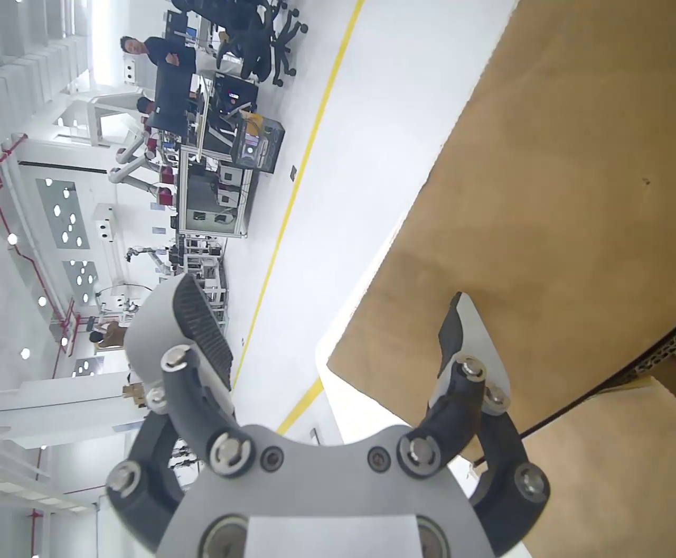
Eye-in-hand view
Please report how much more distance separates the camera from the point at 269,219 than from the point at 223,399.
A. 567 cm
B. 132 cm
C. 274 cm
C
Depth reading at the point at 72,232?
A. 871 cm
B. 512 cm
B
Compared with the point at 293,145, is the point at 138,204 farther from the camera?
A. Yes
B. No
A
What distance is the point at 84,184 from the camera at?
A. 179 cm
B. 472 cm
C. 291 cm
B
